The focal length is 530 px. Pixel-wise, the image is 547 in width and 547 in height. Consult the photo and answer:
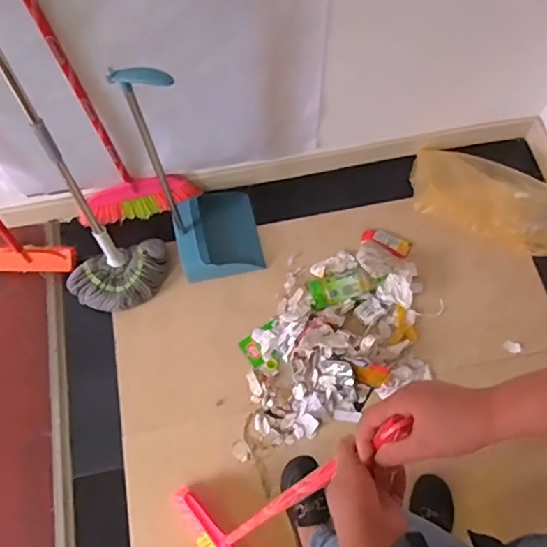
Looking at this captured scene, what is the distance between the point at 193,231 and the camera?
1464 millimetres

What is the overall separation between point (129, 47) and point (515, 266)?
1.157 meters

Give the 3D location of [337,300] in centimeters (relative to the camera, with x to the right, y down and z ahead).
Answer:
(17.3, 7.3, 144.0)

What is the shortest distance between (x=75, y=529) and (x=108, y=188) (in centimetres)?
86.4

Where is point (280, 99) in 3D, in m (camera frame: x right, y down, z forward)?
(0.017, -0.457, 1.395)

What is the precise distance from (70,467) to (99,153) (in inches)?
30.53

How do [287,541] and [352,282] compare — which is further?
[352,282]

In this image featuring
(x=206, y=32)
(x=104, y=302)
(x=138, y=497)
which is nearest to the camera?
(x=206, y=32)

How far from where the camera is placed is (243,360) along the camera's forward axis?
1422 mm

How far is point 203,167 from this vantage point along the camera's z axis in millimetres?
1536

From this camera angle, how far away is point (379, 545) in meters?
0.459

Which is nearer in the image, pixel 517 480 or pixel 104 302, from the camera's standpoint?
pixel 517 480

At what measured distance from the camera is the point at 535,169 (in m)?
1.635

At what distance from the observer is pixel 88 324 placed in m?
1.429

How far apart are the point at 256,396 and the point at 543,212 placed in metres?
0.910

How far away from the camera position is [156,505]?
1275 millimetres

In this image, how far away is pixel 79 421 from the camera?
133.0cm

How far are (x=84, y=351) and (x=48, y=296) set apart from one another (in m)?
0.203

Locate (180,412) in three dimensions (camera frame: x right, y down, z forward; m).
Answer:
(-0.240, 0.358, 1.367)

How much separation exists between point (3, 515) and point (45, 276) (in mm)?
611

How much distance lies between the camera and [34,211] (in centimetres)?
151.7

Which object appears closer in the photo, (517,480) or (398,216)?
(517,480)

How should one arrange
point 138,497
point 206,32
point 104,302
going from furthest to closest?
point 104,302 > point 138,497 > point 206,32
